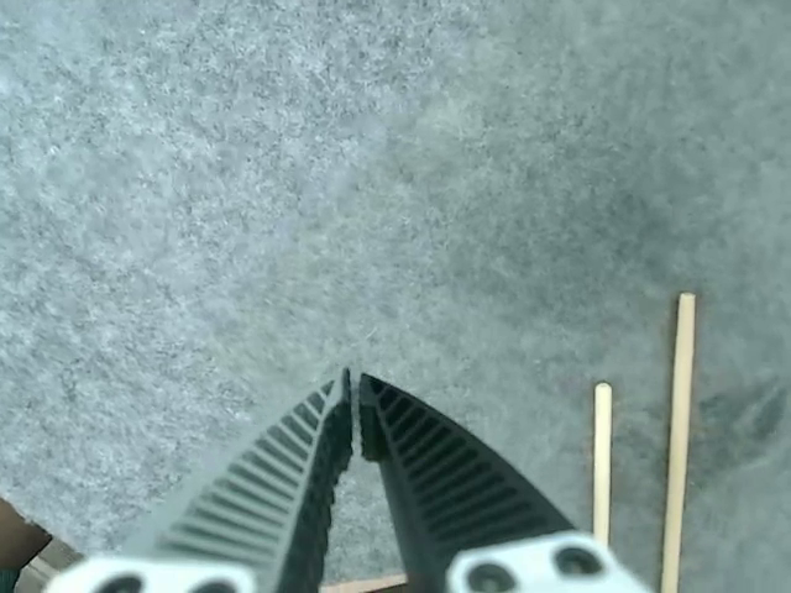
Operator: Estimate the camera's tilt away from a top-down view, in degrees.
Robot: 16
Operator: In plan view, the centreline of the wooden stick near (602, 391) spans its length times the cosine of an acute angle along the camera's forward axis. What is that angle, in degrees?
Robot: 4
